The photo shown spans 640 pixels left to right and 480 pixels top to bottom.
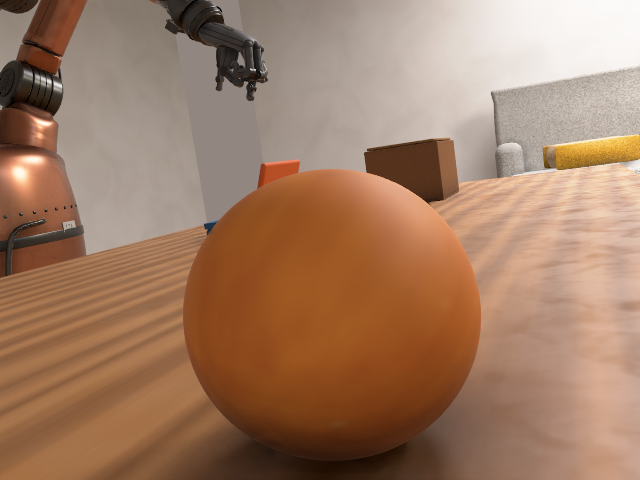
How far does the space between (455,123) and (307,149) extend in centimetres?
115.7

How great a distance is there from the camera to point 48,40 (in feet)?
4.357

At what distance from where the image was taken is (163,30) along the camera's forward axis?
484.9 centimetres

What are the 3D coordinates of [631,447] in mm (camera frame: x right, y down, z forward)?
(84, 56, 159)

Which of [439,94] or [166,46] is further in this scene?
[166,46]

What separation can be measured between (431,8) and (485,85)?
65.7 centimetres

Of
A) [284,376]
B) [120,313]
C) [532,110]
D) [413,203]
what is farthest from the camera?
[532,110]

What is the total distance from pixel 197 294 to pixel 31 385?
0.184 m

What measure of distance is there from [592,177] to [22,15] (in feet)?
11.985

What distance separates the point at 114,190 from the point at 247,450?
4255 millimetres

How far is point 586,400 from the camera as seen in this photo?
7.50 inches

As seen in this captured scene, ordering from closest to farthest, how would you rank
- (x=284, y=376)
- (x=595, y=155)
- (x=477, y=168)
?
1. (x=284, y=376)
2. (x=595, y=155)
3. (x=477, y=168)

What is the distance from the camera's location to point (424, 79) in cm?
417.5

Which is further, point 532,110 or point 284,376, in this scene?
point 532,110

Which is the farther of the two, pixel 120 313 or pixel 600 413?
pixel 120 313

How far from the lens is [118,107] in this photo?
4281 millimetres

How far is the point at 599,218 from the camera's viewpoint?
1.833 feet

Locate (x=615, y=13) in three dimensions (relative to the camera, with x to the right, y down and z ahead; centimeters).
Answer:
(184.4, -141.4, 366.5)

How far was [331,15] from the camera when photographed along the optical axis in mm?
4352

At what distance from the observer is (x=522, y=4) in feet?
12.649

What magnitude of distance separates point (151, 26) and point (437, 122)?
241.4 centimetres

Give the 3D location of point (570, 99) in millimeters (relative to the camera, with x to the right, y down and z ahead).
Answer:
(1501, -842, 3520)

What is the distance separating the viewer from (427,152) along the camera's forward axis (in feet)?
3.245
